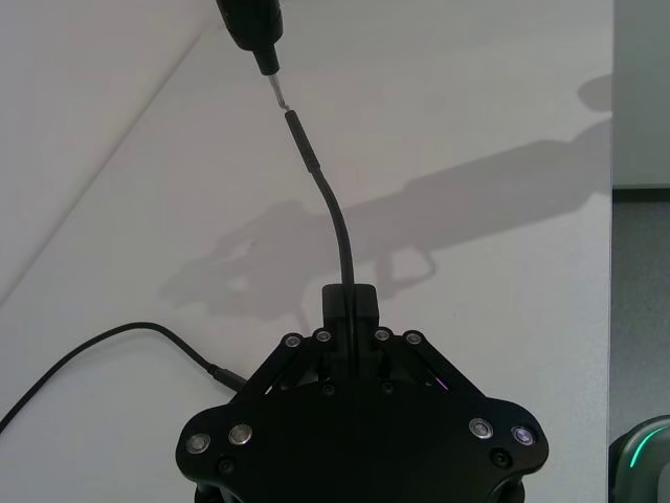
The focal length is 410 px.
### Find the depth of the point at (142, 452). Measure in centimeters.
Approx. 24.5 centimeters

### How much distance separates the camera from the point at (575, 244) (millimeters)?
Approx. 255 millimeters

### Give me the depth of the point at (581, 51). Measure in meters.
Approx. 0.368 meters

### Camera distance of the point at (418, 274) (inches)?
Approx. 10.6 inches

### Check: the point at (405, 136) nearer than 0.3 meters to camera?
No

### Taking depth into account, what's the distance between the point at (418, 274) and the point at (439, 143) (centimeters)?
Approx. 12.8 centimeters

